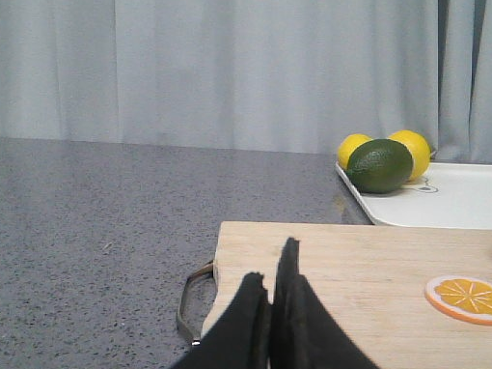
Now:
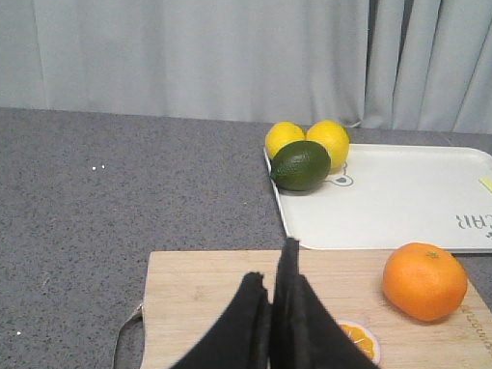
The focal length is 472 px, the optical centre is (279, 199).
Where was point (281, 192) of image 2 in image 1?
[359, 191]
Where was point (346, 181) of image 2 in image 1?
[430, 189]
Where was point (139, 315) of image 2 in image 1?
[210, 267]
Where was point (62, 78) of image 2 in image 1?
[135, 110]
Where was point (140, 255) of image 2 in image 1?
[209, 231]
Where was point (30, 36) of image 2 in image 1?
[110, 68]
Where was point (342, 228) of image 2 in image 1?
[436, 219]
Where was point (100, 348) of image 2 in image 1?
[165, 296]
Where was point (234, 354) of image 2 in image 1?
on the gripper
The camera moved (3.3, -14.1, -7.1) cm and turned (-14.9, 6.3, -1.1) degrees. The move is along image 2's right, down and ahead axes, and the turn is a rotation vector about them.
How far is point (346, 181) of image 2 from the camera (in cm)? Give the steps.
In image 1: (430, 189)
Lens distortion: small
With the camera's turn undone = (430, 189) rotated by (14.9, -6.3, 1.1) degrees = (380, 67)
Parallax in y = 67 - 181 = -114 px
Pixels from centre = 67 - 199 = -132 px
Depth = (focal length * move down - pixels from centre * move ahead) / parallax = (472 * (-14.1) - (-132) * (-7.1)) / (-114) = (-6655.2 - 937.2) / (-114) = -7592.4 / (-114) = 66.6 cm
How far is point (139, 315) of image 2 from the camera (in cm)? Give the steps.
In image 1: (210, 267)
Lens distortion: small
With the camera's turn undone = (210, 267) rotated by (14.9, -6.3, 1.1) degrees = (156, 142)
Parallax in y = 142 - 315 = -173 px
Pixels from centre = 142 - 199 = -57 px
Depth = (focal length * move down - pixels from centre * move ahead) / parallax = (472 * (-14.1) - (-57) * (-7.1)) / (-173) = (-6655.2 - 404.7) / (-173) = -7059.9 / (-173) = 40.8 cm
